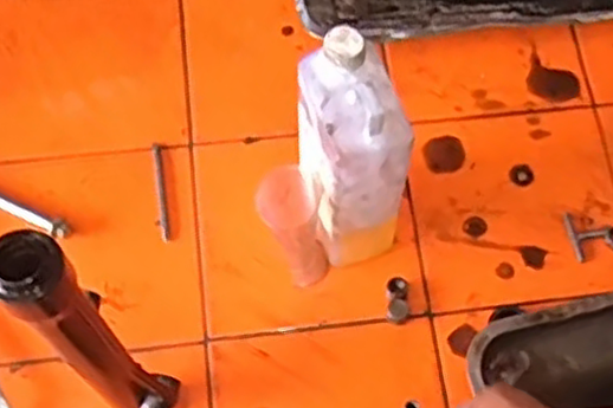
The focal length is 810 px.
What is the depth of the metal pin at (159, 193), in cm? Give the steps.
Edge pixels: (157, 144), (166, 242)
Real size ≈ 9.2 cm
Apparent size = √((166 − 157)² + (242 − 144)²) = 98 px
Distance from the camera = focal length × real size / apparent size = 810 × 9.2 / 98 = 76.0 cm
